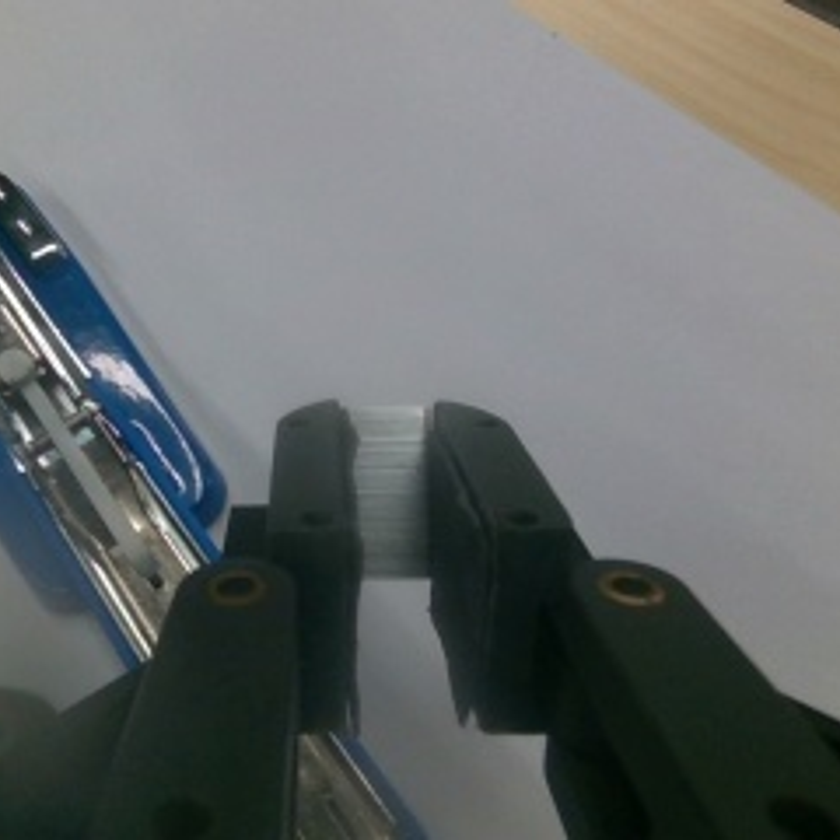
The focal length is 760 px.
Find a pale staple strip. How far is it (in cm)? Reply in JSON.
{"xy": [390, 484], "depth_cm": 11.0}
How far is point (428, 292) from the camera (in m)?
0.207
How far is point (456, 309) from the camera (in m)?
0.204
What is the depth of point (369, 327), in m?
0.203
